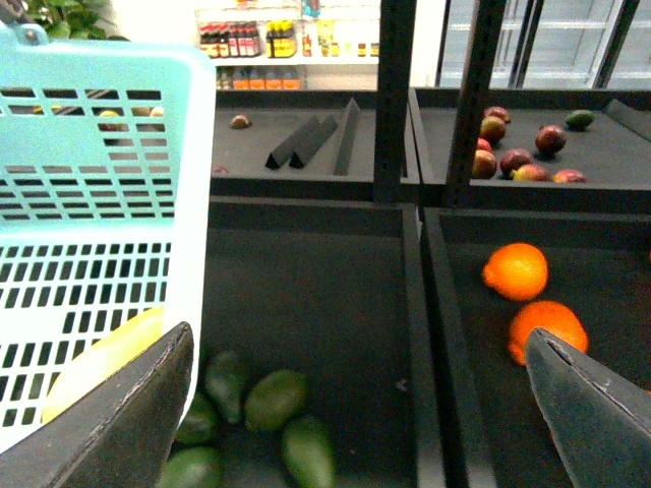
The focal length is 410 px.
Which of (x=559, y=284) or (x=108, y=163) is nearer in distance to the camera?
(x=108, y=163)

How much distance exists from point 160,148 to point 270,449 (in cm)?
34.3

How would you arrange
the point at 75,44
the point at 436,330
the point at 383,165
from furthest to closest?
the point at 383,165
the point at 436,330
the point at 75,44

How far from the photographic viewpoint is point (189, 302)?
20.6 centimetres

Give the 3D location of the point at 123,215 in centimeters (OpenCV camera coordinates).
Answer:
(-21.0, -3.5, 41.9)

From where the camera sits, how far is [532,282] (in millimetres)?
639

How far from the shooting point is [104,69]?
29.5cm

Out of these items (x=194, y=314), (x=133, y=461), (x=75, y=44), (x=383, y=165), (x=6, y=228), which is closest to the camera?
(x=133, y=461)

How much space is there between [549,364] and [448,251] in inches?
28.92

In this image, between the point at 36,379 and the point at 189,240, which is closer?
the point at 189,240

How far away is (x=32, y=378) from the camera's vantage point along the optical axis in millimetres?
344

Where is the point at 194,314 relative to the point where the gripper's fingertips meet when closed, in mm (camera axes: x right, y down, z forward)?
(-74, 11, 104)

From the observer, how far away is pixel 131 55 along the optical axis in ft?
0.953

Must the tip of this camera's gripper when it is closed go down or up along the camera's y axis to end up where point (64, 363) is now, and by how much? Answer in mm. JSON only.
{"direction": "down", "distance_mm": 78}

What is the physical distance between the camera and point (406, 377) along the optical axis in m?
0.545

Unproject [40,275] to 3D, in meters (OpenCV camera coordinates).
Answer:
(-0.283, 0.026, 0.397)

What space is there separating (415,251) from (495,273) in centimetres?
13.8

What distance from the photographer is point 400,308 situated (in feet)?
2.167

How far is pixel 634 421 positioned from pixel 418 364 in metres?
0.462

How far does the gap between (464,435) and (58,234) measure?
47.0cm

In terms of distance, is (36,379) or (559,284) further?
(559,284)

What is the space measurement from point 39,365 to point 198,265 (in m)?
0.245

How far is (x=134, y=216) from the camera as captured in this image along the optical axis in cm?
42.1

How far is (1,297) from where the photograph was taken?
1.254ft

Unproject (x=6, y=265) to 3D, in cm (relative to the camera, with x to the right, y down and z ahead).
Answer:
(-32.0, 1.7, 40.2)

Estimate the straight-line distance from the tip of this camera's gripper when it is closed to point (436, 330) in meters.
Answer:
0.502

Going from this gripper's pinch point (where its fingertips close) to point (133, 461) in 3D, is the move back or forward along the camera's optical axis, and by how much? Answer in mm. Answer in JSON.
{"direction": "back", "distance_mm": 25}
